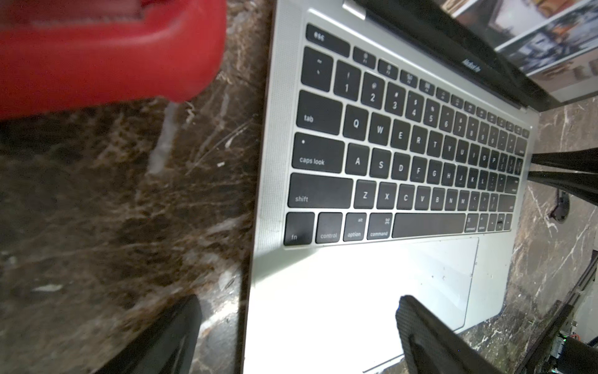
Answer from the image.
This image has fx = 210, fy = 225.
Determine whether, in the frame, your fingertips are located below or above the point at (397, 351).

above

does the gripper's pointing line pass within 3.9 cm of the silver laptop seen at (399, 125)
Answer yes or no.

no

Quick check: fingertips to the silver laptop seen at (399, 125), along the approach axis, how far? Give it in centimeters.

7.1

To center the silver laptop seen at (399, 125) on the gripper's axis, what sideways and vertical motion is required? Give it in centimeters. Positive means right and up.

[6.5, 6.1]

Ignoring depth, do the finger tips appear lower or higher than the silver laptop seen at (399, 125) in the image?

lower

